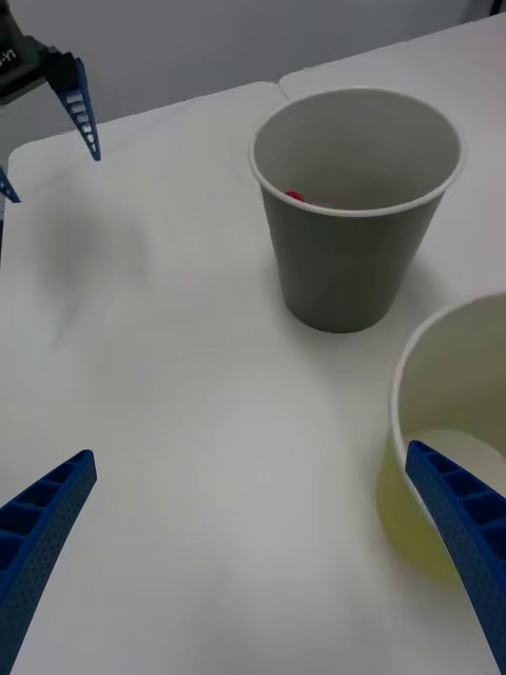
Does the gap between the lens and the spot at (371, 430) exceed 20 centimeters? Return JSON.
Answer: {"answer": true}
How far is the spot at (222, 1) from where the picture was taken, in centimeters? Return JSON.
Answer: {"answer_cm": 87.5}
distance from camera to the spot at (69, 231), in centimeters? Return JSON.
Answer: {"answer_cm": 70.2}
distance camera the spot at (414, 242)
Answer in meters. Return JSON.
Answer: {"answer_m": 0.406}
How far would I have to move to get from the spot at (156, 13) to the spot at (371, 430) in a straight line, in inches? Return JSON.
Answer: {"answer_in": 37.0}
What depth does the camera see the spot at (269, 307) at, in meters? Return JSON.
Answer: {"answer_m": 0.578}
